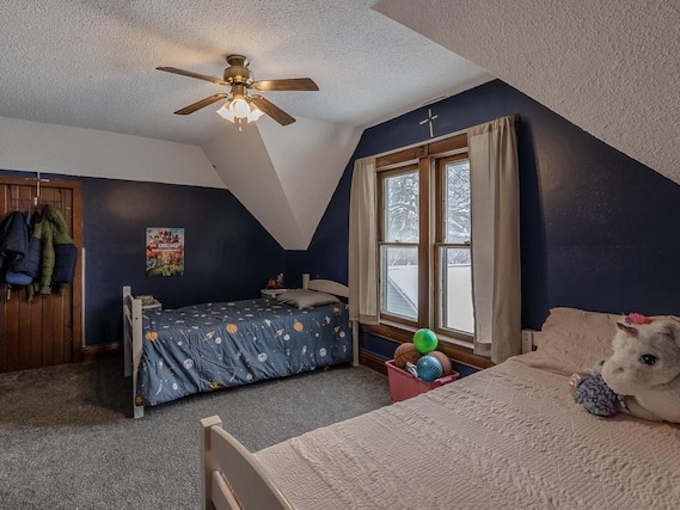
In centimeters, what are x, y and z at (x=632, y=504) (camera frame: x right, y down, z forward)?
(77, 66, 96)

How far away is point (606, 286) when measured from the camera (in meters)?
2.01

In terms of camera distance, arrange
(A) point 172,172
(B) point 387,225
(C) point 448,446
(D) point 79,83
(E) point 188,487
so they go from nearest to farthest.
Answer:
(C) point 448,446 → (E) point 188,487 → (D) point 79,83 → (B) point 387,225 → (A) point 172,172

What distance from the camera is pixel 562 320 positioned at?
2064mm

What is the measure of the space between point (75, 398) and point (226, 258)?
2.21m

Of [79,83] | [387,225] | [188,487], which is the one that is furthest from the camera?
[387,225]

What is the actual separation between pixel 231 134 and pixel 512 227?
278cm

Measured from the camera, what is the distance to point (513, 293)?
234 cm

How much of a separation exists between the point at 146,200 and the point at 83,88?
5.32ft

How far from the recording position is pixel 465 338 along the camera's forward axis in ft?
9.32

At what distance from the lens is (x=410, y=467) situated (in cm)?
111

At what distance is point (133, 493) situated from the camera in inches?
72.1

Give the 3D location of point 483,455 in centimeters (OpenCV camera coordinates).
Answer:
(46, 65, 118)

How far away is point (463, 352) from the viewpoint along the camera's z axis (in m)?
2.75

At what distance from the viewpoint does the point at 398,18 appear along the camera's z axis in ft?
5.00

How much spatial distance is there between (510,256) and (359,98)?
5.48 ft

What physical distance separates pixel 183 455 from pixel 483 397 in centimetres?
176

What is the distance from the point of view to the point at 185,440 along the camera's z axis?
2.33 m

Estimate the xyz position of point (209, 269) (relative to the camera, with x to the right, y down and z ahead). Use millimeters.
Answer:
(-1658, 182, 4589)

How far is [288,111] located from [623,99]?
2.51 metres

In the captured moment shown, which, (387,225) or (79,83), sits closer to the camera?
(79,83)

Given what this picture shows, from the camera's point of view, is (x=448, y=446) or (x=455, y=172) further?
(x=455, y=172)

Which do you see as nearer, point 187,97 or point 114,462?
point 114,462
